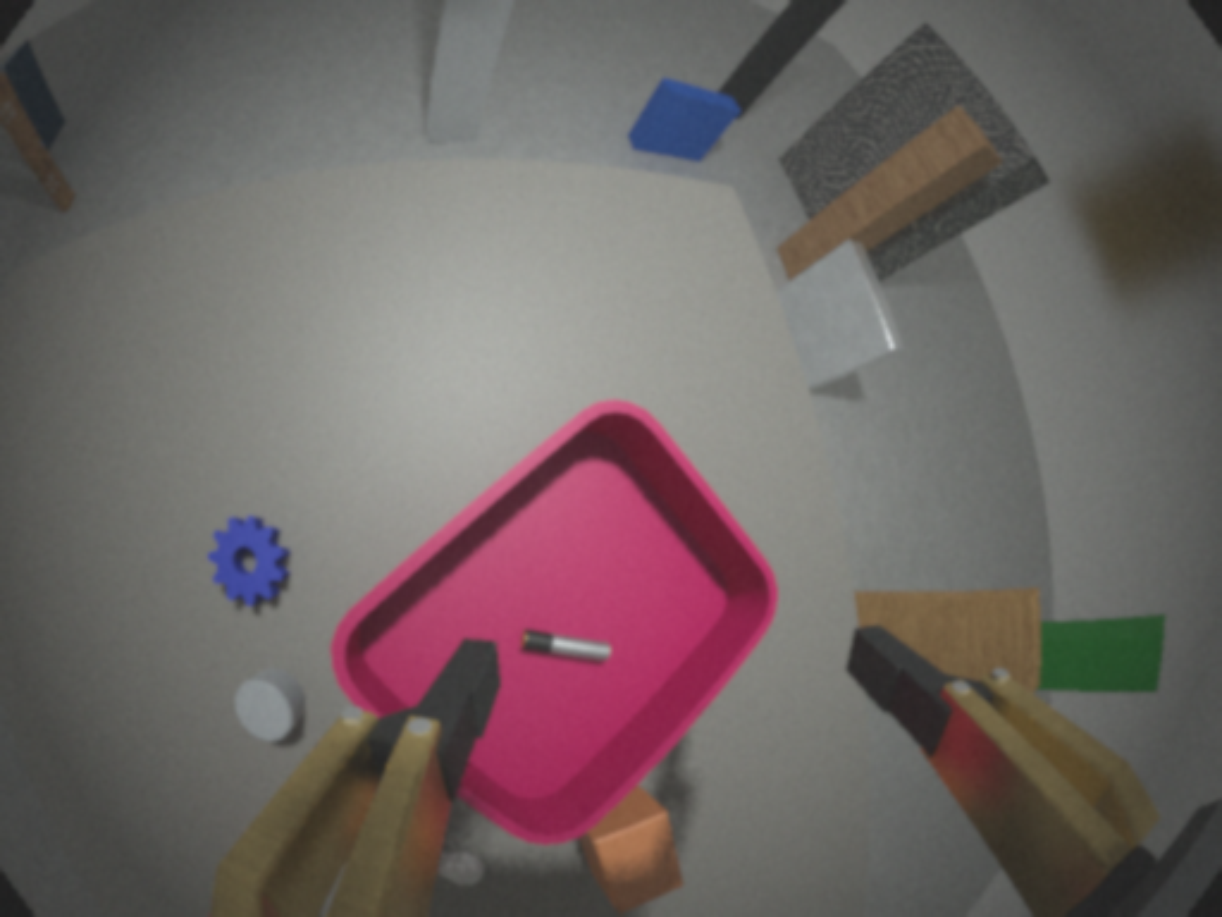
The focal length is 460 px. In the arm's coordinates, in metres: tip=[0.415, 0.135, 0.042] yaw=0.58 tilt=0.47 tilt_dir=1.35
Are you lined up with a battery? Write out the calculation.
Battery: pixel (564, 645)
Going straight down, the gripper lands at: (566, 614)
Error right in the picture ≈ -0.004 m
Error up in the picture ≈ -0.014 m
Picture right, in the arm's axes = (cos(yaw), sin(yaw)) = (cos(0.58), sin(0.58)) = (0.836, 0.548)
Picture up, in the arm's axes = (-sin(yaw), cos(yaw)) = (-0.548, 0.836)
Move = error right × picture right + error up × picture up = -0.004 × (0.836, 0.548) + (-0.014) × (-0.548, 0.836) = (0.004, -0.014) m
Target = tip + move = (0.415, 0.135) + (0.004, -0.014) = (0.419, 0.121) m
Distance to move = √(0.004² + (-0.014)²) = 0.015 m
Lined up (within 0.02 m)? 0.015 < 0.02, so yes
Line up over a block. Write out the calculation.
Block: pixel (633, 851)
Going straight down, the gripper lands at: (566, 614)
Error right in the picture ≈ 0.021 m
Error up in the picture ≈ -0.123 m
Picture right, in the arm's axes = (cos(yaw), sin(yaw)) = (cos(0.58), sin(0.58)) = (0.836, 0.548)
Picture up, in the arm's axes = (-sin(yaw), cos(yaw)) = (-0.548, 0.836)
Move = error right × picture right + error up × picture up = 0.021 × (0.836, 0.548) + (-0.123) × (-0.548, 0.836) = (0.085, -0.091) m
Target = tip + move = (0.415, 0.135) + (0.085, -0.091) = (0.500, 0.044) m
Distance to move = √(0.085² + (-0.091)²) = 0.125 m
Lined up before the move (within 0.02 m)? 0.125 ≥ 0.02, so no
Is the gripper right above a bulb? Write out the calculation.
Bulb: pixel (459, 868)
Going straight down, the gripper lands at: (566, 614)
Error right in the picture ≈ -0.063 m
Error up in the picture ≈ -0.139 m
Picture right, in the arm's axes = (cos(yaw), sin(yaw)) = (cos(0.58), sin(0.58)) = (0.836, 0.548)
Picture up, in the arm's axes = (-sin(yaw), cos(yaw)) = (-0.548, 0.836)
Move = error right × picture right + error up × picture up = -0.063 × (0.836, 0.548) + (-0.139) × (-0.548, 0.836) = (0.024, -0.151) m
Target = tip + move = (0.415, 0.135) + (0.024, -0.151) = (0.439, -0.016) m
Distance to move = √(0.024² + (-0.151)²) = 0.153 m
Lined up (within 0.02 m)? 0.153 ≥ 0.02, so no
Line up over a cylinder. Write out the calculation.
Cylinder: pixel (270, 703)
Going straight down, the gripper lands at: (566, 614)
Error right in the picture ≈ -0.144 m
Error up in the picture ≈ -0.046 m
Picture right, in the arm's axes = (cos(yaw), sin(yaw)) = (cos(0.58), sin(0.58)) = (0.836, 0.548)
Picture up, in the arm's axes = (-sin(yaw), cos(yaw)) = (-0.548, 0.836)
Move = error right × picture right + error up × picture up = -0.144 × (0.836, 0.548) + (-0.046) × (-0.548, 0.836) = (-0.095, -0.117) m
Target = tip + move = (0.415, 0.135) + (-0.095, -0.117) = (0.320, 0.018) m
Distance to move = √((-0.095)² + (-0.117)²) = 0.151 m
Lined up before the move (within 0.02 m)? 0.151 ≥ 0.02, so no
